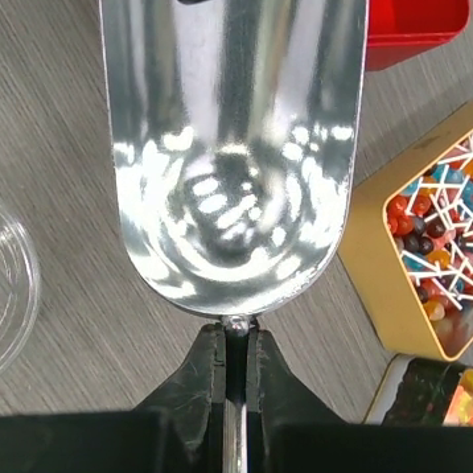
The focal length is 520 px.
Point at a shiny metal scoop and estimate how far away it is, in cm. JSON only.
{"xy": [235, 86], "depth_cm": 12.1}
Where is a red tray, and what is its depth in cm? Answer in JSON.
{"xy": [420, 7], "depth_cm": 33.2}
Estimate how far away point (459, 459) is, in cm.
3.3
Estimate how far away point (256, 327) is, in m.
0.140
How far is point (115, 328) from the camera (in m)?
0.256
